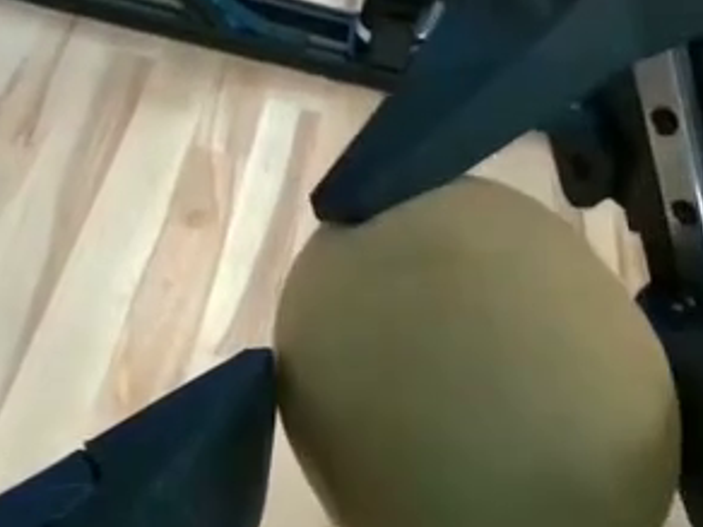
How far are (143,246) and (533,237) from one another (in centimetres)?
44.0

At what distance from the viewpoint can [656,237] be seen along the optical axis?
17.0 cm

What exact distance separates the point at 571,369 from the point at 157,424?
4.3cm

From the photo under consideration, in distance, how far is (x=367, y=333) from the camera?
9.2cm

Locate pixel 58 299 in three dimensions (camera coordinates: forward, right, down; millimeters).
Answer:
(471, -169, 21)

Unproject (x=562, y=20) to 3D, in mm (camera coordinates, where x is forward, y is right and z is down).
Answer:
(115, 31, -36)

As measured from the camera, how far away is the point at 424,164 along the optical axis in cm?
10.8

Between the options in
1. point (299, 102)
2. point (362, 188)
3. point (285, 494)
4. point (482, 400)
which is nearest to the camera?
point (482, 400)

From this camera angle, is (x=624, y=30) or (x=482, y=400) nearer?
(x=482, y=400)

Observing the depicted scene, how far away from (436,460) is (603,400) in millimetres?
19

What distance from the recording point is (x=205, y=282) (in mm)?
500

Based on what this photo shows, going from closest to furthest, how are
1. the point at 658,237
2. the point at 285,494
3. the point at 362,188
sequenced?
the point at 362,188, the point at 658,237, the point at 285,494

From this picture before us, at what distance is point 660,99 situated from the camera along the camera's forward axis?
0.148m

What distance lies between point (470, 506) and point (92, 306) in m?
0.421

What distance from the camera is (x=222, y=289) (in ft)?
1.636

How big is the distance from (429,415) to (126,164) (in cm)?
49.6

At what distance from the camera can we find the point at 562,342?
0.084 m

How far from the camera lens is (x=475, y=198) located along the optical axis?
0.103 m

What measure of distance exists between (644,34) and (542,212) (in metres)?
0.040

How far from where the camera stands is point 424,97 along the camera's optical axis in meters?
0.119

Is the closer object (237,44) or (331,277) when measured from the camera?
(331,277)

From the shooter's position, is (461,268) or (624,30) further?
(624,30)

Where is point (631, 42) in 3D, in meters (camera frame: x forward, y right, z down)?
(0.119, 0.044, -0.035)
